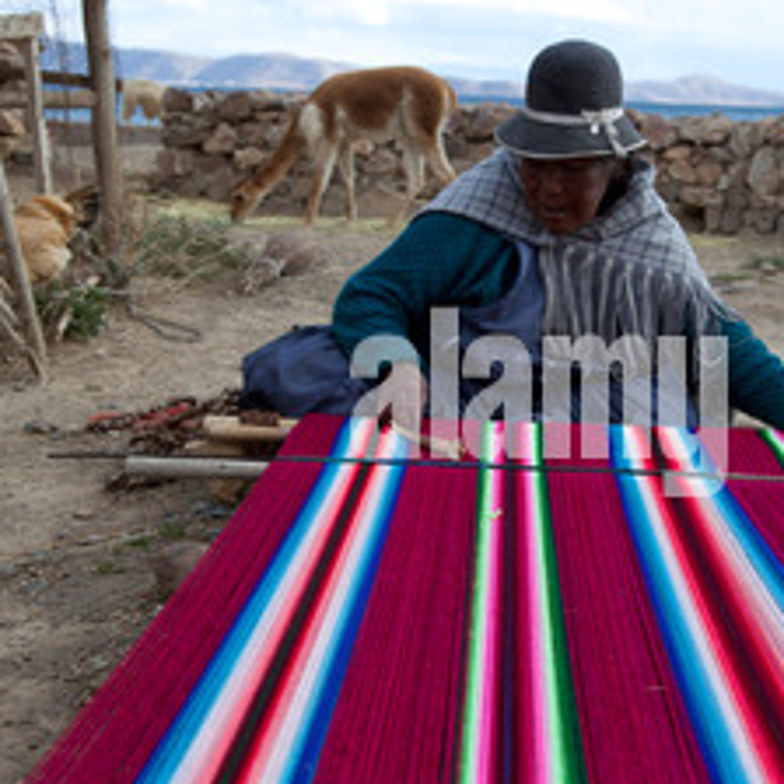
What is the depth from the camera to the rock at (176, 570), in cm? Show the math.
Edge pixels: (204, 543), (160, 598)
Actual span parallel to the image plane ≈ 13.8 cm
Span in the image = √((204 - 160)² + (598 - 543)²) = 70 px
Focal length ≈ 1230 px
Distance = focal length · actual span / span in the image = 1230 · 13.8 / 70 = 242.5 cm
